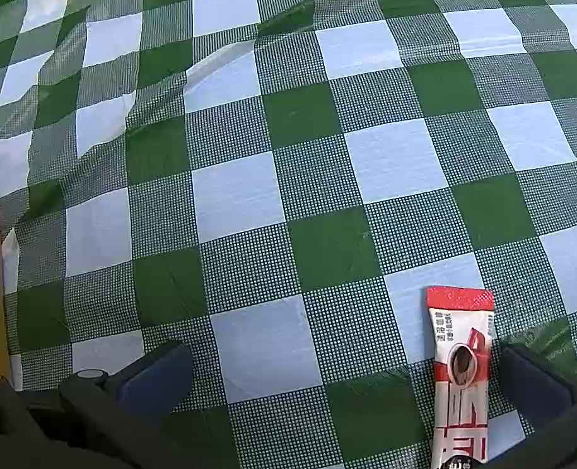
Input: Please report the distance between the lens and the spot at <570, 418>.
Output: 2.8 inches
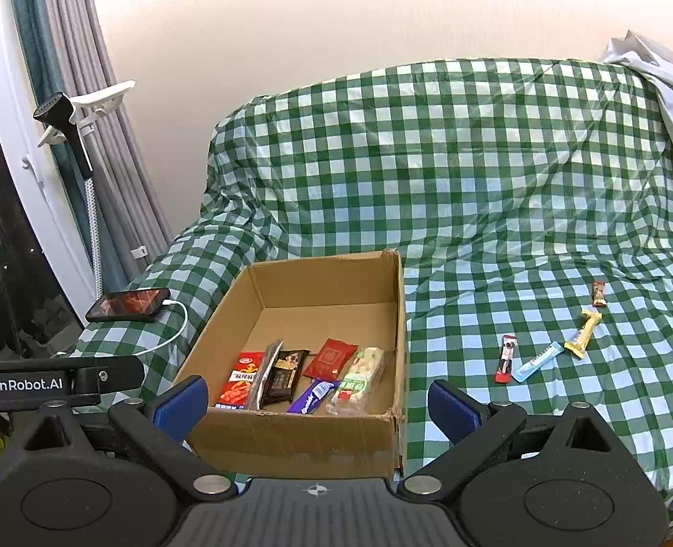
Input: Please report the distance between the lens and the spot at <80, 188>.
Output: 32.2 inches
